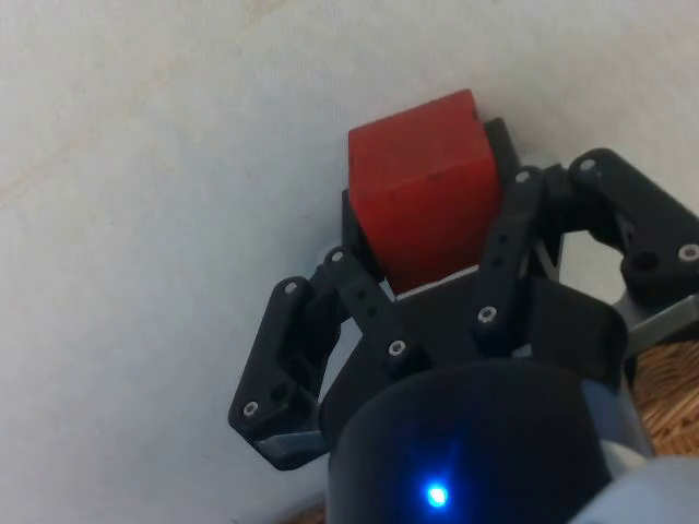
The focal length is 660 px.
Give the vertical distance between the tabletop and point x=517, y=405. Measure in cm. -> Approximately 16.2 centimetres.
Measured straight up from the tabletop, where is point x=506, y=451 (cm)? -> Approximately 17.1 centimetres.
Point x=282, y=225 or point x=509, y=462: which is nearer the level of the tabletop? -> Point x=282, y=225.
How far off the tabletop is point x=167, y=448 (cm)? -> Approximately 0.0 centimetres.
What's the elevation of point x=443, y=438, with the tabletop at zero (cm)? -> Approximately 16.7 centimetres.
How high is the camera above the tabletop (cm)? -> Approximately 23.7 centimetres.
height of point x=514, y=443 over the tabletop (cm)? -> Approximately 17.0 centimetres.
